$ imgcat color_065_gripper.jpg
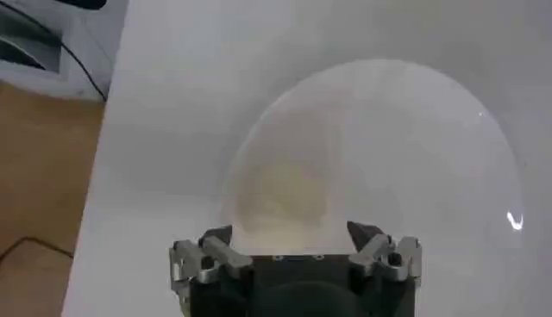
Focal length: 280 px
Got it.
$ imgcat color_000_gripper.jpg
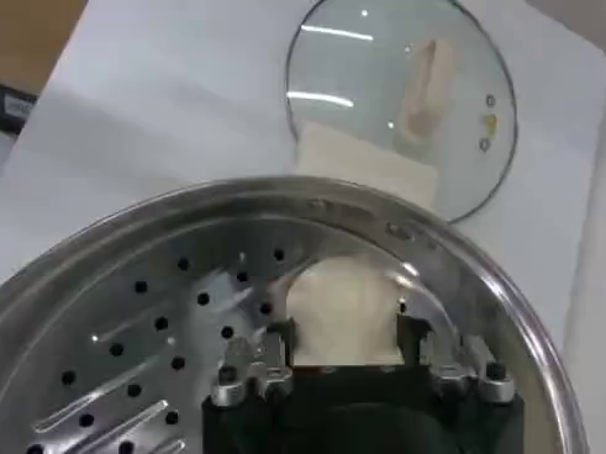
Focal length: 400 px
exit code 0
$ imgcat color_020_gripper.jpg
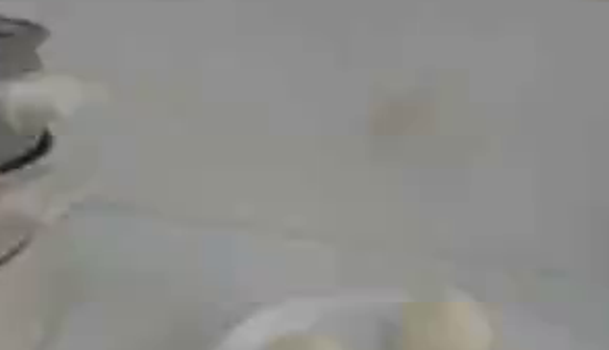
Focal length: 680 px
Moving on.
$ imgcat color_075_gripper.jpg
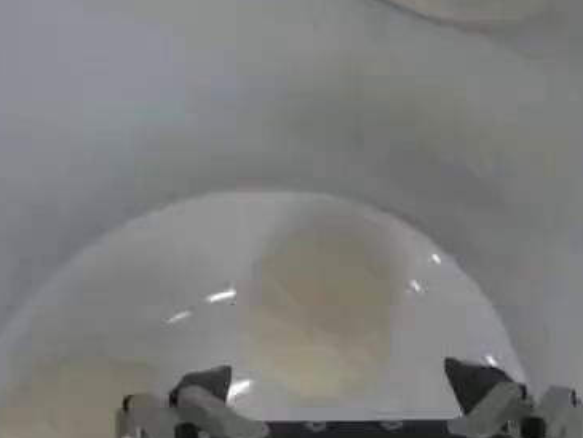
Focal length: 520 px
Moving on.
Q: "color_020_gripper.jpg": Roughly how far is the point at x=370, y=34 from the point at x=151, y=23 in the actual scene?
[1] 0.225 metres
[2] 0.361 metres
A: 1
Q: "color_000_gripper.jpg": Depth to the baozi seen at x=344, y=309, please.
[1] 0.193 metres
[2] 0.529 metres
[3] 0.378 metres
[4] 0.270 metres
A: 1
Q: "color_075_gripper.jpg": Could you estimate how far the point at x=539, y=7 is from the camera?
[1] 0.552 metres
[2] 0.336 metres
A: 2
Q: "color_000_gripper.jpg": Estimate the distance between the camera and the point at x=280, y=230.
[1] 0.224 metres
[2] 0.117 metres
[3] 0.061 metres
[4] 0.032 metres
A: 1
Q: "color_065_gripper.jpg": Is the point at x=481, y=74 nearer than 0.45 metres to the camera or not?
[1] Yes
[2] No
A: 1
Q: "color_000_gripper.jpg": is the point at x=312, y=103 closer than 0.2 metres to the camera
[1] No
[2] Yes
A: 1
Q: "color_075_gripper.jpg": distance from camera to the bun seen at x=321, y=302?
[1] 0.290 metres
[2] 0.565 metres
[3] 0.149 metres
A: 1
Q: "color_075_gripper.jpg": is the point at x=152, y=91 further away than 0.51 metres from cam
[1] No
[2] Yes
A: 1
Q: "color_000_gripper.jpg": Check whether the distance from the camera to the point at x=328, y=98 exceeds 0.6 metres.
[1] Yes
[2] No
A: 2
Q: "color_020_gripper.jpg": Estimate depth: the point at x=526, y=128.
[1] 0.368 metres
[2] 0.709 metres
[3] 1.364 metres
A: 2
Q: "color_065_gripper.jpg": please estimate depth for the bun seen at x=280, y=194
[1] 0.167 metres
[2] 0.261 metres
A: 2
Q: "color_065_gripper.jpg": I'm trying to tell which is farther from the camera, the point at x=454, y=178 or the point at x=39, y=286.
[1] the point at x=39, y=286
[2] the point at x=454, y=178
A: 1
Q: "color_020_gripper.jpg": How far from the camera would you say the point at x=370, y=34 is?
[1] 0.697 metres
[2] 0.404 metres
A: 1
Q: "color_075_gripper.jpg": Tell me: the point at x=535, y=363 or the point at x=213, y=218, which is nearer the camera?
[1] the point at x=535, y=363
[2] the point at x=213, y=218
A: 2
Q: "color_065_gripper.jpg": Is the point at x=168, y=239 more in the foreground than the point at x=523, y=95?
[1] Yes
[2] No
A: 1
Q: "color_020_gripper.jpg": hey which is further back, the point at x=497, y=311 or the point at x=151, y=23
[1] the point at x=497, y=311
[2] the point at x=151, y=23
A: 2
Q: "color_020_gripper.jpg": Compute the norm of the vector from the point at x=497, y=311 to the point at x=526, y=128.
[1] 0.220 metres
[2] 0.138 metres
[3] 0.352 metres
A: 1
